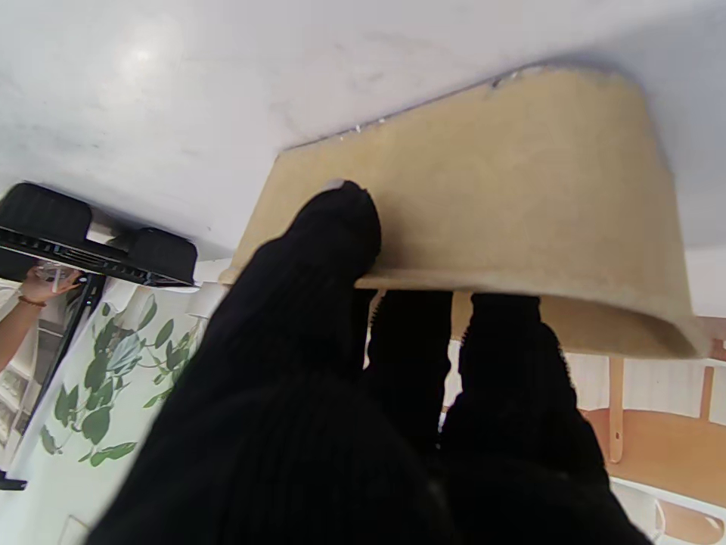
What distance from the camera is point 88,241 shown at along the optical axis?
1.095ft

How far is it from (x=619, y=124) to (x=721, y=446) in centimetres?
33.8

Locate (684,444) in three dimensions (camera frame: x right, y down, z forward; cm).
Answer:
(25.3, 13.5, 31.3)

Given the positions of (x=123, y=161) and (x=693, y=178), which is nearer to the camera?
(x=693, y=178)

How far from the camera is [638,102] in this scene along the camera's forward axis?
101 mm

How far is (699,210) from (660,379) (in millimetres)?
255

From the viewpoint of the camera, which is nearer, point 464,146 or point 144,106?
point 464,146

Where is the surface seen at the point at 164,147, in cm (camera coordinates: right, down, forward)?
(-9.0, -5.7, 18.9)

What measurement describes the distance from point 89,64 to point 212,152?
5.3cm

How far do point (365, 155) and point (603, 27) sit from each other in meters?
0.07

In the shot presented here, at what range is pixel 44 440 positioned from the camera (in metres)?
0.81

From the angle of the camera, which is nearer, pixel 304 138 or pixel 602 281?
pixel 602 281

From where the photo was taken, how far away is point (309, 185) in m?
0.15

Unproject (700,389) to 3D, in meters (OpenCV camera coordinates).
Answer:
(0.274, 0.095, 0.322)

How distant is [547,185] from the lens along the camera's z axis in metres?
0.10

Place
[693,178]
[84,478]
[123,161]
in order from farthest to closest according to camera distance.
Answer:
1. [84,478]
2. [123,161]
3. [693,178]

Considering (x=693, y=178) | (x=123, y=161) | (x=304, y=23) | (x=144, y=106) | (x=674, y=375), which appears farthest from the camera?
(x=674, y=375)

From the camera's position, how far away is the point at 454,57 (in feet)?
0.35

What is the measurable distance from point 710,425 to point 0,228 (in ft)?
1.81

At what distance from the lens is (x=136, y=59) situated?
13.5 cm

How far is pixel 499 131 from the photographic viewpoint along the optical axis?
0.11m

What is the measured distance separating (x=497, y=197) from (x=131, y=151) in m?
0.18

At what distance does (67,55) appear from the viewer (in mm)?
140
